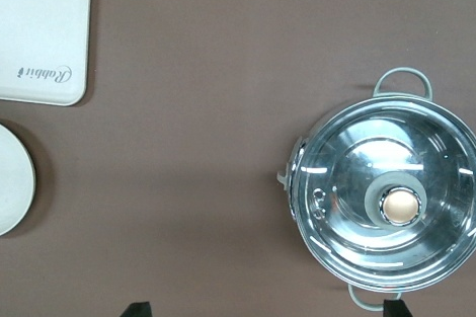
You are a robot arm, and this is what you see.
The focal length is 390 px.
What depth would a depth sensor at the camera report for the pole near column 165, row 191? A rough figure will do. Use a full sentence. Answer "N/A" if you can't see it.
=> N/A
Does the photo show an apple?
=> Nope
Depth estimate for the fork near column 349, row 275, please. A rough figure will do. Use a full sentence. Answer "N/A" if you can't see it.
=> N/A
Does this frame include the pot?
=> Yep
